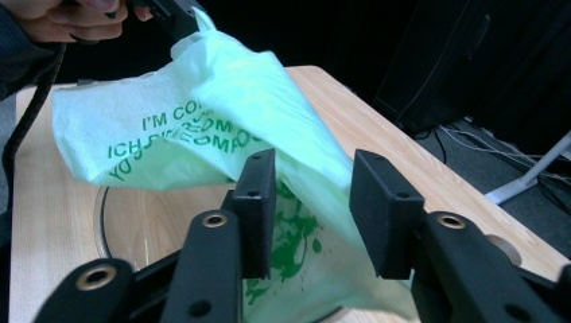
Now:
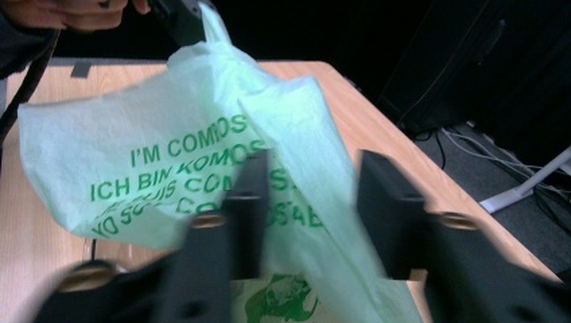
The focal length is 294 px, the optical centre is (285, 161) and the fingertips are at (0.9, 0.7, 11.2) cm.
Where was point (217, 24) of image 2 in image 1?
[208, 19]
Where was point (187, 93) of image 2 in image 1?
[190, 70]
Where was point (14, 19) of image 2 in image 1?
[30, 36]
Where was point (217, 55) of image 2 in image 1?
[209, 38]
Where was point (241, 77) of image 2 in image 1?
[228, 49]
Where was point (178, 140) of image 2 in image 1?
[182, 107]
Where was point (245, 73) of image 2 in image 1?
[231, 47]
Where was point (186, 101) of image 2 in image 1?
[189, 76]
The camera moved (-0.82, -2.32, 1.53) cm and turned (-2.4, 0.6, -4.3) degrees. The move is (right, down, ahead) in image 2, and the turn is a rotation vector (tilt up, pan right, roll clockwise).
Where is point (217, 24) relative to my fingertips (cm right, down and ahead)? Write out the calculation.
Same point in image 1: (208, 19)
Lens distortion: small
Without the rotation = (208, 19) rotated by (2.4, -0.6, 4.3) degrees = (215, -3)
Parallax in y = -3 - 24 = -27 px
Pixels from centre = -3 - 161 = -164 px
Depth = (focal length * move down - pixels from centre * move ahead) / parallax = (294 * (-2.32) - (-164) * 1.53) / (-27) = (-682.08 - (-250.92)) / (-27) = -431.16 / (-27) = 16.0 cm
Right of the camera = (x - centre x) * depth / focal length = (217 - 285) * 16.0 / 294 = -3.7 cm
Down from the camera = (y - centre y) * depth / focal length = (24 - 161) * 16.0 / 294 = -7.5 cm
From the fingertips = (right, down, depth) - fingertips = (-3.7, -7.5, 16.0) - (0.9, 0.7, 11.2) = (-4.6, -8.2, 4.8) cm
Between the fingers? no
